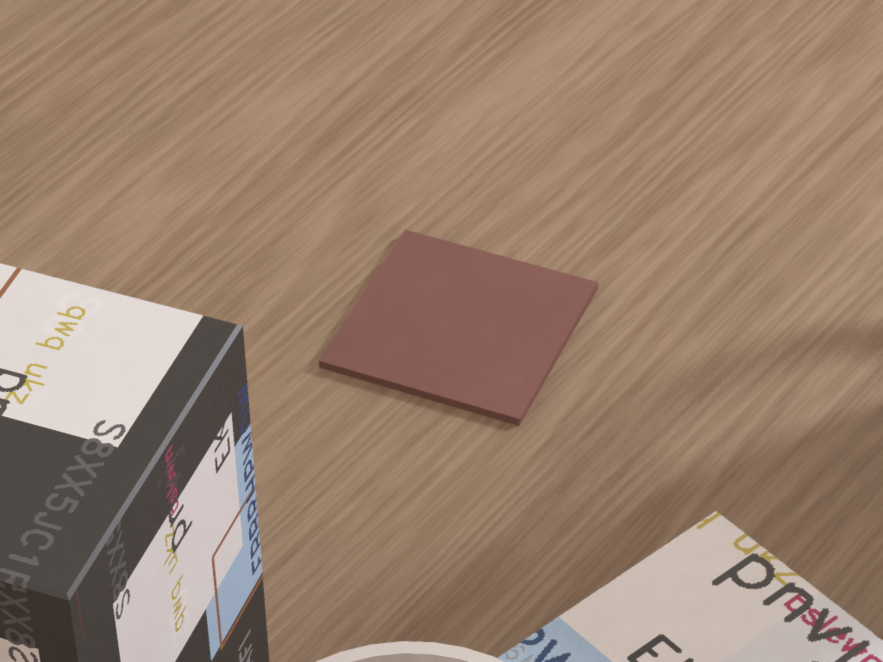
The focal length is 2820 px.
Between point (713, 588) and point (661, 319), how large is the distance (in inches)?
4.86

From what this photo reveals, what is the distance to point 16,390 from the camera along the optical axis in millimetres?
536

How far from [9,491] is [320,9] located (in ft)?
1.18

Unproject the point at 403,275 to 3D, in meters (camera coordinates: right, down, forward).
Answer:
(-0.010, -0.015, 0.759)

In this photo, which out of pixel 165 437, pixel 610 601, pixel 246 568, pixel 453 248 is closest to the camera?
pixel 165 437

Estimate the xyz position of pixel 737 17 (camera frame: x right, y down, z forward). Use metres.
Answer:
(0.089, -0.094, 0.846)

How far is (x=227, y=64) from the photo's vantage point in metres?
0.83

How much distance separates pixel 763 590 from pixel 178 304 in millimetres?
195

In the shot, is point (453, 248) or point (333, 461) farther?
point (453, 248)

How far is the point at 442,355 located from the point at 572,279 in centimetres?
4.5

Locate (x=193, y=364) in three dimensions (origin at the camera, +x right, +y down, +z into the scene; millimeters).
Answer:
(-48, 6, 540)

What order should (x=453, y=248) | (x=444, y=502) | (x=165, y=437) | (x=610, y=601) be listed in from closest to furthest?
(x=165, y=437), (x=610, y=601), (x=444, y=502), (x=453, y=248)

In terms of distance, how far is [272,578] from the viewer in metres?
0.68

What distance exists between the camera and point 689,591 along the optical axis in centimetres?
64.1

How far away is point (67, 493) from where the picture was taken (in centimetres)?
51.6

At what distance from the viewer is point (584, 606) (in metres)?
0.64

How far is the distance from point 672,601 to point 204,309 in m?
0.18

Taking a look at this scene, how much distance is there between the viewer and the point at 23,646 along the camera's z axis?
512mm

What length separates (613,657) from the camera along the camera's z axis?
627 millimetres

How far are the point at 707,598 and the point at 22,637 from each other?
0.616 ft

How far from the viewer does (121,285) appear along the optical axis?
0.76 metres

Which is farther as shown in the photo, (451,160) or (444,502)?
(451,160)
